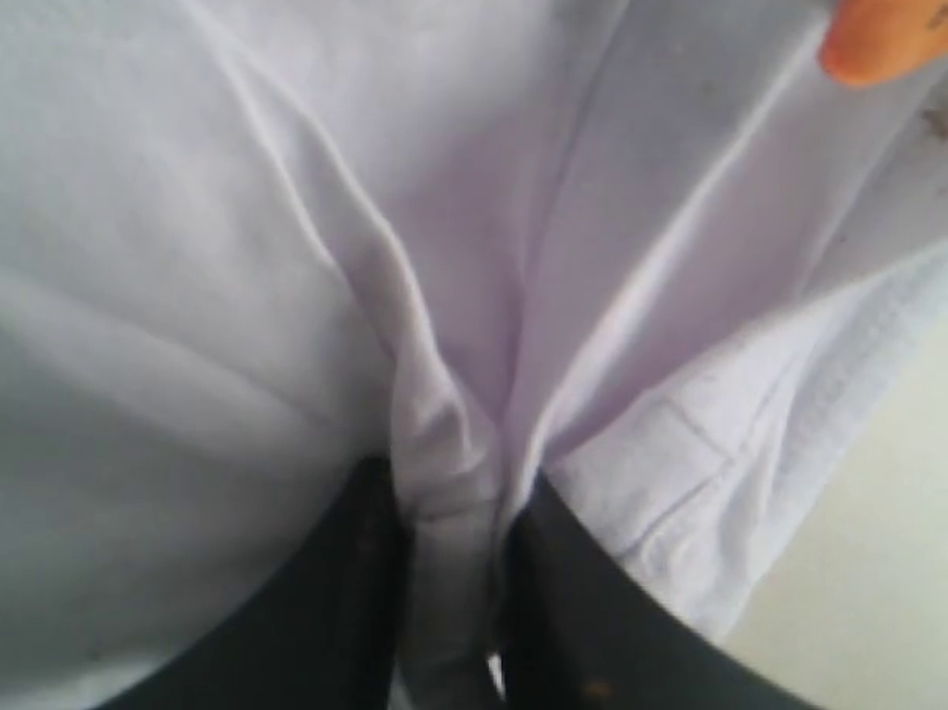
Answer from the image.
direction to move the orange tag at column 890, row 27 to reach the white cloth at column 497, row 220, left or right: left
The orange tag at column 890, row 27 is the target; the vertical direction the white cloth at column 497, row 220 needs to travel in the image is up.
